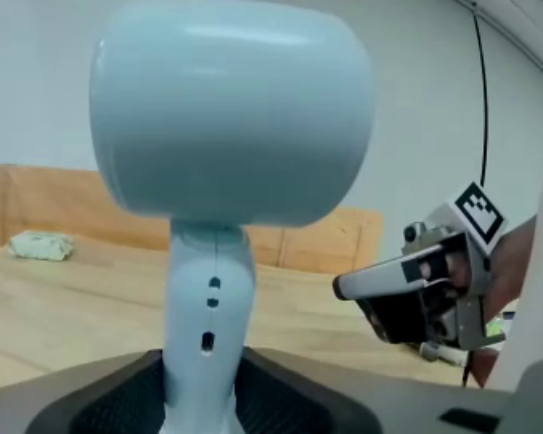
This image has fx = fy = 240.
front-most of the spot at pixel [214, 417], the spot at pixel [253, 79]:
The spot at pixel [253, 79]
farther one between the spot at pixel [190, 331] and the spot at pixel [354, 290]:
The spot at pixel [354, 290]
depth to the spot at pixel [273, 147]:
2.5 inches
